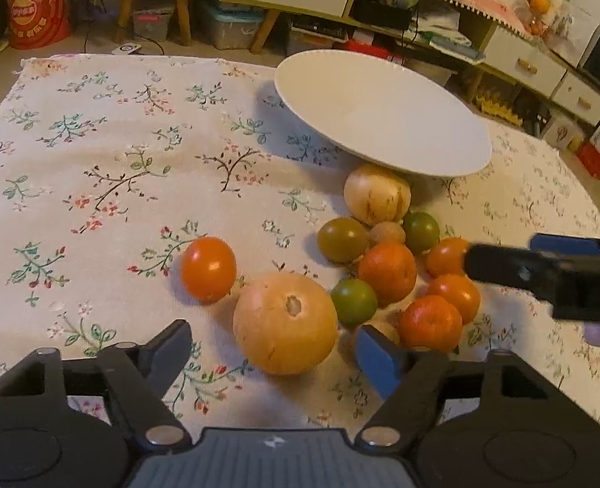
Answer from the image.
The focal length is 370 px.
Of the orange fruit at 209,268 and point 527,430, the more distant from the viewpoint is the orange fruit at 209,268.
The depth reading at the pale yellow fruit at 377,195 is 24 cm.
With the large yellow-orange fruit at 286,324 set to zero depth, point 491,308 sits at 9 cm.
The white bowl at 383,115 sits 36 cm from the camera.
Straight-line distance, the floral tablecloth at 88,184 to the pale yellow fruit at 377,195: 20 cm.
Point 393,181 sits 25 cm from the camera.
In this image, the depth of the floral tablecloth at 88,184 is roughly 21 cm.
